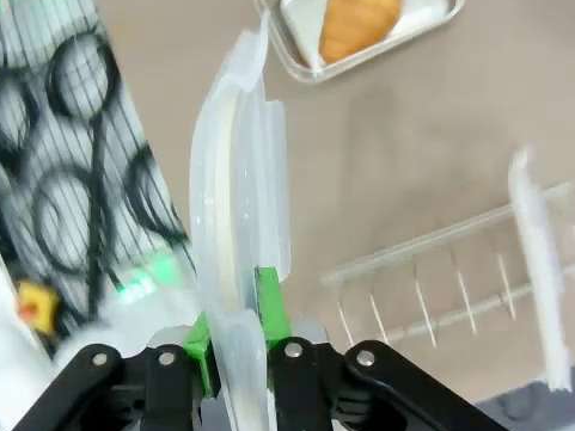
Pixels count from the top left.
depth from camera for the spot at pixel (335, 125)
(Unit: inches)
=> About 18.1 inches.
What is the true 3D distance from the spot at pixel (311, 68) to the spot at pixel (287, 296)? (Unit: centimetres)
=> They're about 26.4 centimetres apart.
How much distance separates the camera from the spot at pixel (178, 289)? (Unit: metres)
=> I'd say 0.722 metres.
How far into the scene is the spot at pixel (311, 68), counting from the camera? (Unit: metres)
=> Around 0.455 metres.
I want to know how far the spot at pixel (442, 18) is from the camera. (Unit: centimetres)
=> Maybe 39.9 centimetres.
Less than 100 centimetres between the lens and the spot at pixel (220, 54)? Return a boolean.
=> true
